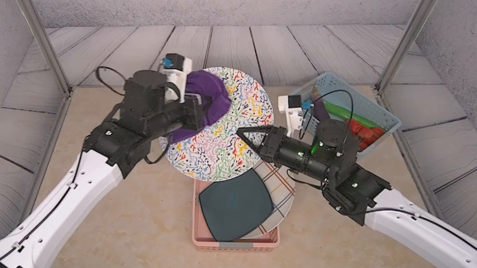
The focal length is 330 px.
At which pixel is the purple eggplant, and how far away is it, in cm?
(319, 110), 114.2 cm
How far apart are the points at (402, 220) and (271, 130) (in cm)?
26.0
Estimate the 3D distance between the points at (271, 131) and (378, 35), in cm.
70.0
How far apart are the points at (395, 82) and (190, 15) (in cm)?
77.4
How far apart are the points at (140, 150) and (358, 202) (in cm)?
35.6
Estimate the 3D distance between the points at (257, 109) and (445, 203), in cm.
68.1
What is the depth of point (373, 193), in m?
0.543
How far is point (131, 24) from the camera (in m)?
1.078
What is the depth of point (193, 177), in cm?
68.6
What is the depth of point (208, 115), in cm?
70.0
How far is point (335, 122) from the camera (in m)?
0.572
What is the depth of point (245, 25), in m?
1.087
